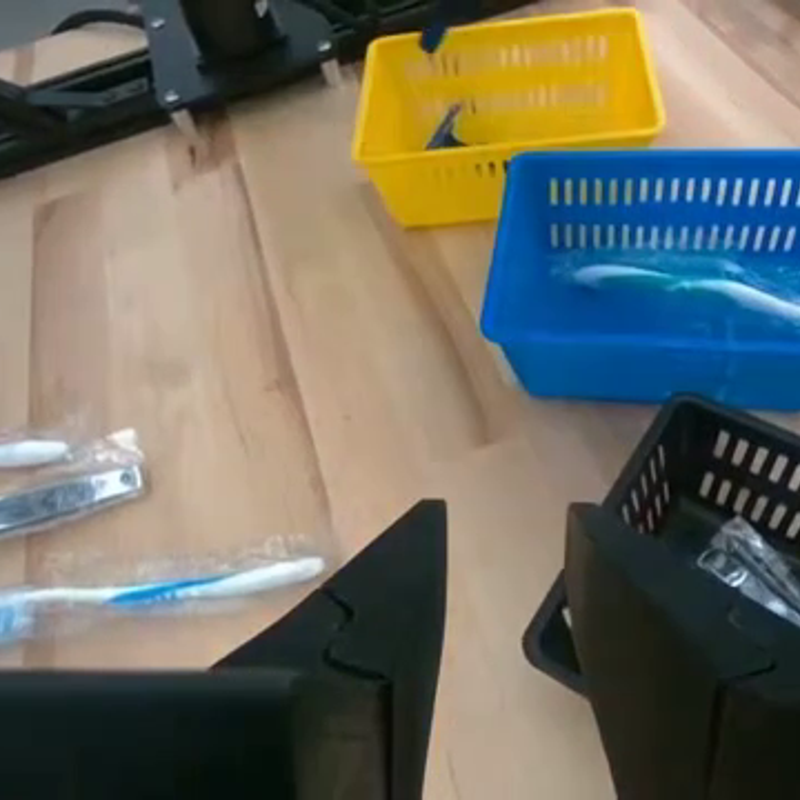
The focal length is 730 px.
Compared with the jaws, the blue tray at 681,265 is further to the right in the image.
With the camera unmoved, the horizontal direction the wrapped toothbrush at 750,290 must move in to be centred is left.
